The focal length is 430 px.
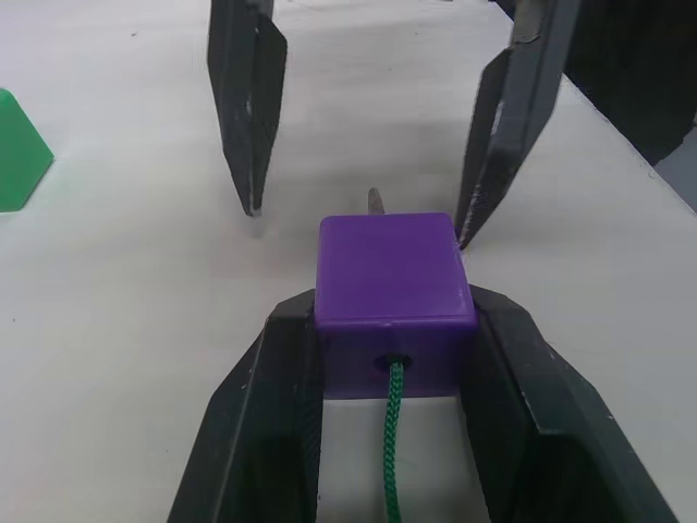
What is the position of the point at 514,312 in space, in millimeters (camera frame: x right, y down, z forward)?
(30, 9, 76)

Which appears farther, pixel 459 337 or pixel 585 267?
pixel 585 267

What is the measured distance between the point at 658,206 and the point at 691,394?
2.49 inches

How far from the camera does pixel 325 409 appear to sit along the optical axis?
9.1 cm

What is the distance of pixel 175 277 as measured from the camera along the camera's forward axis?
0.116 m

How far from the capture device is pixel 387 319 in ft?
0.246

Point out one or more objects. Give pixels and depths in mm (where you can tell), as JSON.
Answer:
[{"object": "green lace", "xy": [390, 436]}, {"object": "purple block", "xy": [394, 294], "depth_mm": 78}]

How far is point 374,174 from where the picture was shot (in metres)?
0.143

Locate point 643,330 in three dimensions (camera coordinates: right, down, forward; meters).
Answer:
(0.069, 0.016, 0.100)

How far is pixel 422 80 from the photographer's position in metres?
0.190

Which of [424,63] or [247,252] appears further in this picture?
[424,63]

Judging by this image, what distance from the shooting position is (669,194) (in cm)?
13.1

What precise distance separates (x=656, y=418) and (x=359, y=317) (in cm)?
6.6

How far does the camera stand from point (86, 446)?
0.289 ft

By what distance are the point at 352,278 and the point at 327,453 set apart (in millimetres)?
35

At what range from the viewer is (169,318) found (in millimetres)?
108

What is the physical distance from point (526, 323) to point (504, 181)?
0.040 metres

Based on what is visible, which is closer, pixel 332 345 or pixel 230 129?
pixel 332 345
